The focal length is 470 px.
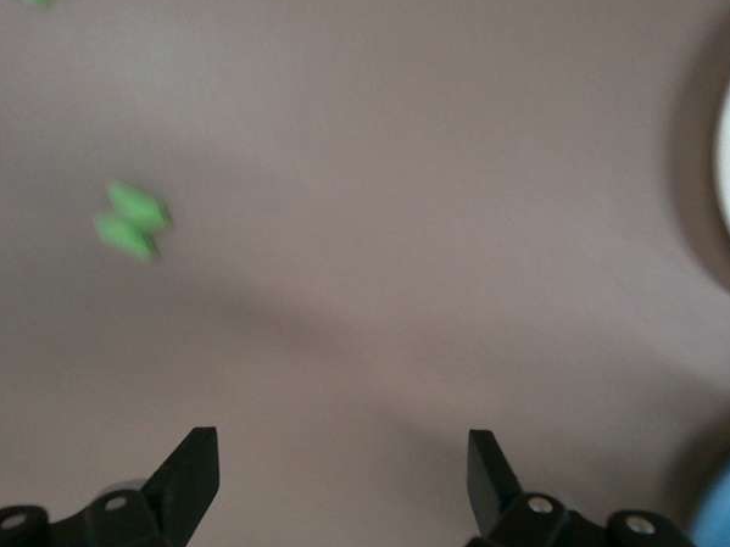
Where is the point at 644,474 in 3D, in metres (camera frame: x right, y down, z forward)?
(0.165, 0.119, 0.272)

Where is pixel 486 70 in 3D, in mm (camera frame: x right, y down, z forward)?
(65, -109, 254)

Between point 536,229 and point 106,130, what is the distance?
0.814 ft

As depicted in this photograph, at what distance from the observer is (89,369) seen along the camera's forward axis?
285 mm

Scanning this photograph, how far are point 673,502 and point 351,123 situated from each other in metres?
0.290

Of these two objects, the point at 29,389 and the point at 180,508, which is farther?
the point at 29,389

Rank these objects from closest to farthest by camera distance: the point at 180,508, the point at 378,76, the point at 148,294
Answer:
the point at 180,508
the point at 378,76
the point at 148,294

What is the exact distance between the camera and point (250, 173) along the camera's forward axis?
10.50 inches

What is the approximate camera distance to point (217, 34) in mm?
260

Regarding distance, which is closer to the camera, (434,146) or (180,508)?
(180,508)

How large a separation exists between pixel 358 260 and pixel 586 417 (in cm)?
16.1

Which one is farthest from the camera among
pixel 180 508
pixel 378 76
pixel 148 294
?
pixel 148 294

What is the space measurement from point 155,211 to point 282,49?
0.372 feet

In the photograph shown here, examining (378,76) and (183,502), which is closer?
(183,502)

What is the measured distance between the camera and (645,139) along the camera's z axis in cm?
25.3

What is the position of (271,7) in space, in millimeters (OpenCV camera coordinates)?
(-51, -143, 257)

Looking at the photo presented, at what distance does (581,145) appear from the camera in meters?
0.255

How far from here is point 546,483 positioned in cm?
27.6

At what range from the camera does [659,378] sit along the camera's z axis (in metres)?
0.266

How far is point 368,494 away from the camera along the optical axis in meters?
0.283

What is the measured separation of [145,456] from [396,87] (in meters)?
0.264

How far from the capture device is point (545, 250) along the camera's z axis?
262 mm

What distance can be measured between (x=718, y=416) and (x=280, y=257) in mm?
268
